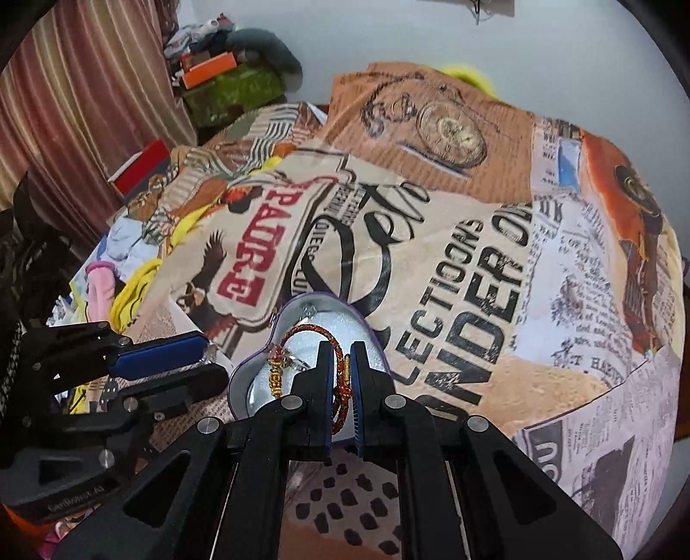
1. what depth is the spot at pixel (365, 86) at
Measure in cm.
I'd say 37.2 centimeters.
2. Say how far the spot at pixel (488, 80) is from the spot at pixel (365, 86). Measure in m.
0.886 meters
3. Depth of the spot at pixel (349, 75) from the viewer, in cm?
Its depth is about 38.7 centimeters.
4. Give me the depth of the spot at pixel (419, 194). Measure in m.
That's 0.286 meters.
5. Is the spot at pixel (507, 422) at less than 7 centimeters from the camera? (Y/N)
N
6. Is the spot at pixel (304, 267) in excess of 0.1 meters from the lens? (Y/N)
Y
